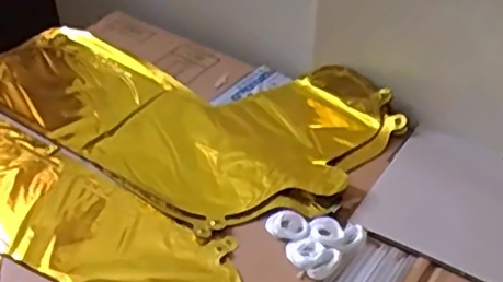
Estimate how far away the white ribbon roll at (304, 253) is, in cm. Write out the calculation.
Opposite edges: (285, 247), (324, 247)
Physical size ≈ 3.1 cm
Apparent size = 324 - 285 = 39 px
Focal length ≈ 670 px
Distance = focal length × physical size / apparent size = 670 × 3.1 / 39 = 53.3 cm
